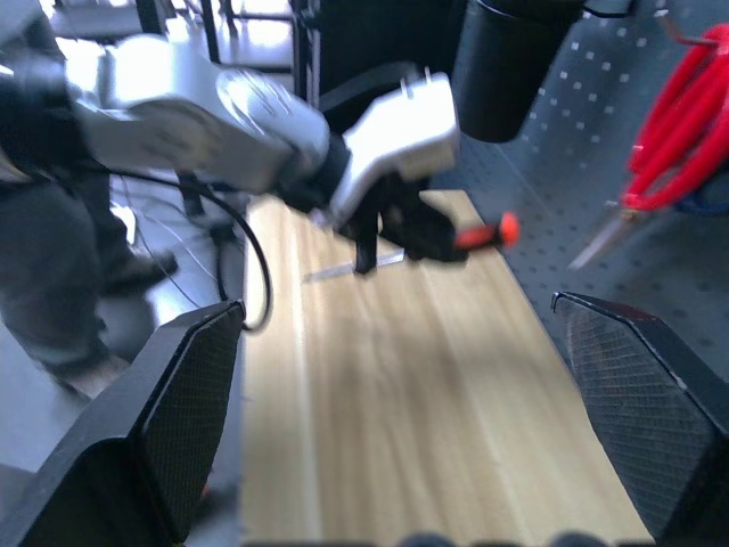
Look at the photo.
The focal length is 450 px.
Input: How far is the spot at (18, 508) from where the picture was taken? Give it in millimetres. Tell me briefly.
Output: Maybe 51 mm.
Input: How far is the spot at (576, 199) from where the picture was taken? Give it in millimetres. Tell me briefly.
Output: Maybe 387 mm.
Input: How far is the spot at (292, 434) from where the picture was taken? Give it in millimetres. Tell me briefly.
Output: Maybe 346 mm.
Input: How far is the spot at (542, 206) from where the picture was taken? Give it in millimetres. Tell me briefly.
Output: Maybe 441 mm.
